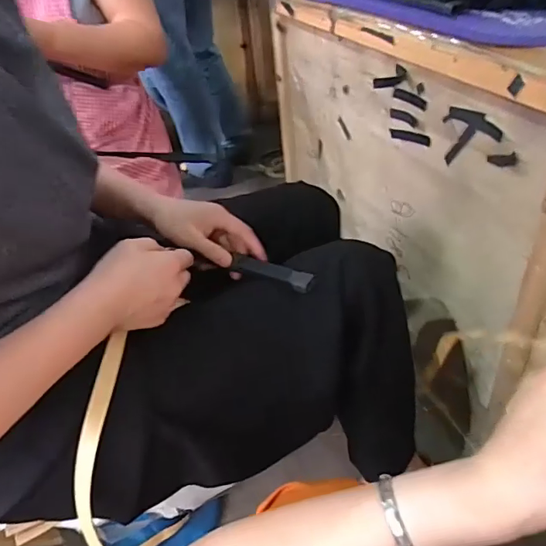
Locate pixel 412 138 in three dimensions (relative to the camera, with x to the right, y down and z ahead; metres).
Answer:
(0.199, -0.192, 0.684)

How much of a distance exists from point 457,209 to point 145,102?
703mm

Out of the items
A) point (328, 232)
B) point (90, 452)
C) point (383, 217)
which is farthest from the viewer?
point (383, 217)

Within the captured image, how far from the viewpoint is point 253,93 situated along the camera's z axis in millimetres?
1875

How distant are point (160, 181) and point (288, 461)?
57.0cm

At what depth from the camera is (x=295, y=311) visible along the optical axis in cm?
50.0

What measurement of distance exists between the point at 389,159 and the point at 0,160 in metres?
0.586

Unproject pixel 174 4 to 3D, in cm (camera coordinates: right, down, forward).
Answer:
(-26.6, -72.5, 129.3)

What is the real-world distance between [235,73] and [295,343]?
5.384 ft

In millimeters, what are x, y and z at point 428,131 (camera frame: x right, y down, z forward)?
(210, -191, 649)

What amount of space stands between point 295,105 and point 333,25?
10.88 inches

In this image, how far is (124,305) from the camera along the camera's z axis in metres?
0.419

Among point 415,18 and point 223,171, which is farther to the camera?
point 223,171

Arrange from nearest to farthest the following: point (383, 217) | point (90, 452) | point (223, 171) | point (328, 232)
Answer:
point (90, 452) < point (328, 232) < point (383, 217) < point (223, 171)

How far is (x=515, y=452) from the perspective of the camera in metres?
0.239

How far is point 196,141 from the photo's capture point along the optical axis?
1.495 m

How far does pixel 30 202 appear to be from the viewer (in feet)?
1.148

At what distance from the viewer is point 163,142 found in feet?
3.389

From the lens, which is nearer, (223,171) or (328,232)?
(328,232)

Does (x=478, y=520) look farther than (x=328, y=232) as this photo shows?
No

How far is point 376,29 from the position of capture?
0.654 meters

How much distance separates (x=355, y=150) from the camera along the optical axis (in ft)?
2.798

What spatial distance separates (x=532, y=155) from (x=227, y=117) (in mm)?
1310
